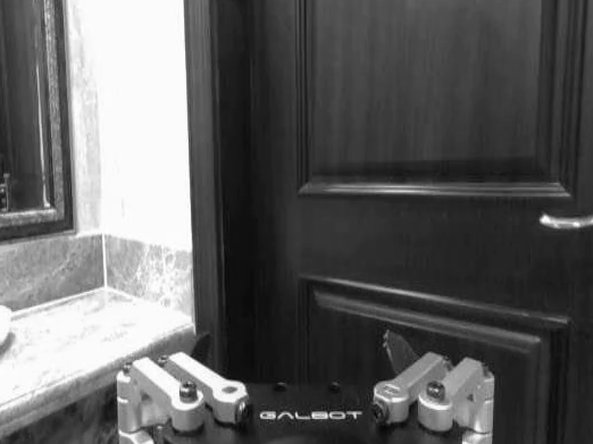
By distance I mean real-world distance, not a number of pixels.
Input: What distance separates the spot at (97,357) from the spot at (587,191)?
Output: 78.9 centimeters
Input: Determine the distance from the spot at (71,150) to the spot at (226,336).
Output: 55.3 centimeters
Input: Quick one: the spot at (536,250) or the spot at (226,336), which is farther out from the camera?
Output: the spot at (226,336)
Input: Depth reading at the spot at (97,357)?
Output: 64.1 centimeters
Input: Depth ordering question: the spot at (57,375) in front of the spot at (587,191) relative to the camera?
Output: no
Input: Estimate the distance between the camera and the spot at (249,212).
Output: 81.7 centimeters
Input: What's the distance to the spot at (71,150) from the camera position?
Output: 91.2 centimeters
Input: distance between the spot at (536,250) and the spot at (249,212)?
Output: 53.1 centimeters
